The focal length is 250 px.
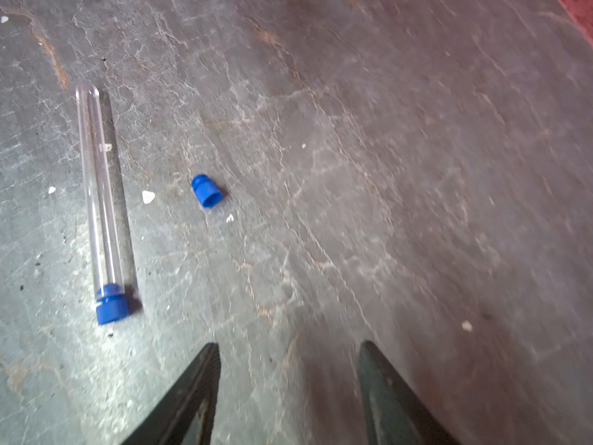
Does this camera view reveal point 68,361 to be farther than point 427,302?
No

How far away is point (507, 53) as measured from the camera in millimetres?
265

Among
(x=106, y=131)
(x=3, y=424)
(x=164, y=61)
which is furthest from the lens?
(x=164, y=61)

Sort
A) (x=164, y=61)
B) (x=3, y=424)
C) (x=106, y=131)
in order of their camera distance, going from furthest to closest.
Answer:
(x=164, y=61)
(x=106, y=131)
(x=3, y=424)

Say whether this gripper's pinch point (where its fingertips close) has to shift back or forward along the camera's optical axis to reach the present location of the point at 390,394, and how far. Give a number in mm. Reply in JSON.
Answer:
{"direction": "back", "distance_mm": 24}

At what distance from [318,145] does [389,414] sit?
0.171m

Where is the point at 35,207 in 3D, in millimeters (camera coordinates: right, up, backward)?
(-177, 9, -160)

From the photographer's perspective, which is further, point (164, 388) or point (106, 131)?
point (106, 131)

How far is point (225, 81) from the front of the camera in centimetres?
20.7

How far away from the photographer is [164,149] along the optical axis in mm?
184

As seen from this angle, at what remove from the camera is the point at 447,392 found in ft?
0.556

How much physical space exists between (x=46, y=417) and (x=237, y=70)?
0.253 m

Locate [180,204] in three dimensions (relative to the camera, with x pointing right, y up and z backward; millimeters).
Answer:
(-84, 12, -175)

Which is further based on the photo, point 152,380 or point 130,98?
point 130,98

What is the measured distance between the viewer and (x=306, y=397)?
0.156 metres

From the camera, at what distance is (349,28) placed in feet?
0.797

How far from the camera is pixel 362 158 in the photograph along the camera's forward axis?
207 millimetres

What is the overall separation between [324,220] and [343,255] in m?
0.028

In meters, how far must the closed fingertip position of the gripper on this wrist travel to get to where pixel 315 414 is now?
0.085

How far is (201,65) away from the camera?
0.208m

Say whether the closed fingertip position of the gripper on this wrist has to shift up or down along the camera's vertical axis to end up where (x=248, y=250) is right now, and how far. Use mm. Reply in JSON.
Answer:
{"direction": "up", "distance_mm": 32}

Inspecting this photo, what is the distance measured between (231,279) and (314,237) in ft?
0.212

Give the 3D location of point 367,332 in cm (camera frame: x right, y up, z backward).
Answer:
(4.8, -6.9, -17.2)

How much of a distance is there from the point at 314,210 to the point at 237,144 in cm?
7.7

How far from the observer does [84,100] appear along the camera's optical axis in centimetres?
17.7

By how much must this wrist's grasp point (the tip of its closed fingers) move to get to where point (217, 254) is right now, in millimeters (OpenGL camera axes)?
(-51, 29, -74)
